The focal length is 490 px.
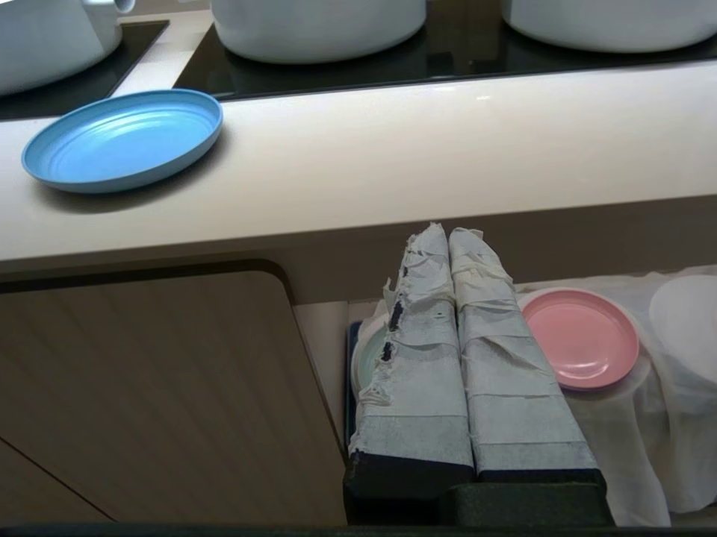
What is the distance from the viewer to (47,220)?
472mm

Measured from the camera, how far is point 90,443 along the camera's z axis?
2.134 ft

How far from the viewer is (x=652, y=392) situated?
70.9cm

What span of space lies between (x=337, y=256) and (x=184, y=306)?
0.15 m

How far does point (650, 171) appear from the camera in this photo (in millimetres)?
420

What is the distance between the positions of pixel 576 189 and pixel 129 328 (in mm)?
440

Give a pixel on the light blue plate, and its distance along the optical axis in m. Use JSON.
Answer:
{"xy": [122, 139], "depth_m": 0.564}

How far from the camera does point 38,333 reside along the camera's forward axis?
496mm

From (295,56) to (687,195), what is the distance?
1.636 feet

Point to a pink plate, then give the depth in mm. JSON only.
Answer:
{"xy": [579, 338], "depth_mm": 771}

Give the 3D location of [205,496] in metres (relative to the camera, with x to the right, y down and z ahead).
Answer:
(-0.236, 0.357, 0.775)

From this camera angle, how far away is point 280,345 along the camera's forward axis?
1.686 feet

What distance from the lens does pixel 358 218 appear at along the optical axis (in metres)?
0.42

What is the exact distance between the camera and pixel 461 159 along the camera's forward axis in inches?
18.39

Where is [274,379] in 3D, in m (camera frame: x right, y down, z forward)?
(-0.092, 0.125, 0.555)

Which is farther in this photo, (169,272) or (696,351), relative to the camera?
(696,351)

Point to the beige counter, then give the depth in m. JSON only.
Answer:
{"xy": [452, 165], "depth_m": 0.462}

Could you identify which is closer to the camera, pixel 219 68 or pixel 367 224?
pixel 367 224

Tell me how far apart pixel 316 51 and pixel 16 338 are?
1.542ft

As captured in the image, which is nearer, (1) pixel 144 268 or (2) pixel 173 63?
(1) pixel 144 268
